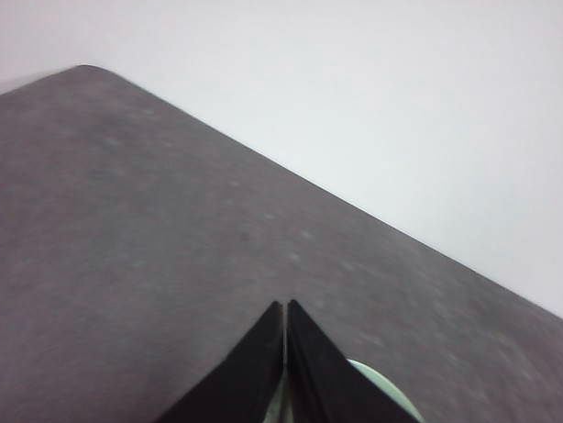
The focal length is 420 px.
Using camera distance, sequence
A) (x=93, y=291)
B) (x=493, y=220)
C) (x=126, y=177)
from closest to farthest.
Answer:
(x=93, y=291) → (x=126, y=177) → (x=493, y=220)

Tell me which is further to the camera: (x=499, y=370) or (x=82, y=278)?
(x=499, y=370)

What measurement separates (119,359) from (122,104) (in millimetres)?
454

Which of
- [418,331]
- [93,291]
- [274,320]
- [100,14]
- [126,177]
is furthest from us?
[100,14]

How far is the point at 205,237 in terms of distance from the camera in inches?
19.47

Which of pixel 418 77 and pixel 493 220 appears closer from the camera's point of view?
pixel 418 77

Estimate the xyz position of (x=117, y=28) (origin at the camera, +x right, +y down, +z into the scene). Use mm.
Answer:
(-264, -295, 680)

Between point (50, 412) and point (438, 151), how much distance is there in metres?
0.670

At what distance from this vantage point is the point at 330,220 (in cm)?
71.1

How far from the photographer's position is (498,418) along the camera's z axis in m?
0.514

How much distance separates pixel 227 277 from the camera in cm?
45.8

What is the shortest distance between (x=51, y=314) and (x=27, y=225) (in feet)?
0.326

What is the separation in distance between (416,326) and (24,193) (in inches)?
19.84

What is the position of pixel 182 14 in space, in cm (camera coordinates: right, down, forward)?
(-15.5, -31.1, 66.4)

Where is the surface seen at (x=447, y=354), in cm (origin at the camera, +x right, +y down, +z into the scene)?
(22.5, 19.5, 56.7)

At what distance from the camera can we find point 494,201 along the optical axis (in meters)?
0.767

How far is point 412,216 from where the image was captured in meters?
0.798

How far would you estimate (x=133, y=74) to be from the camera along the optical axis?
71.4 centimetres

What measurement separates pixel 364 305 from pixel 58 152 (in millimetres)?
420

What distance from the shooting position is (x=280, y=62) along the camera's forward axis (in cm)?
68.6

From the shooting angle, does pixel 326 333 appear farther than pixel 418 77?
No

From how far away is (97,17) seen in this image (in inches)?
26.51

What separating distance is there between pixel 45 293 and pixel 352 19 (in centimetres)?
56.2
